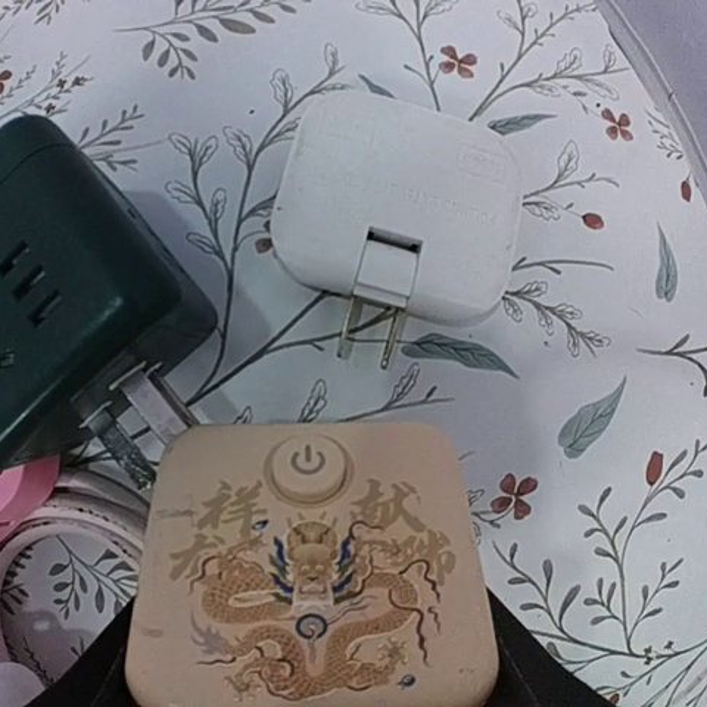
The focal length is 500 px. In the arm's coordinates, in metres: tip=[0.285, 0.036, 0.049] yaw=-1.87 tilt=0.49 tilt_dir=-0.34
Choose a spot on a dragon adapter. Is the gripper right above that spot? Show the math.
Dragon adapter: pixel (311, 576)
Where the gripper would land: (307, 544)
Error right in the picture ≈ -0.001 m
Error up in the picture ≈ 0.019 m (measured parallel to the ground, though from here the point appears below the landing spot)
Picture right, in the arm's axes = (cos(yaw), sin(yaw)) = (cos(-1.87), sin(-1.87)) = (-0.295, -0.956)
Picture up, in the arm's axes = (-sin(yaw), cos(yaw)) = (0.956, -0.295)
Move = error right × picture right + error up × picture up = -0.001 × (-0.295, -0.956) + 0.019 × (0.956, -0.295) = (0.018, -0.005) m
Goal = tip + move = (0.285, 0.036) + (0.018, -0.005) = (0.303, 0.031) m
Length of the move = √(0.018² + (-0.005)²) = 0.019 m
Lined up (within 0.02 m)? 0.019 < 0.02, so yes
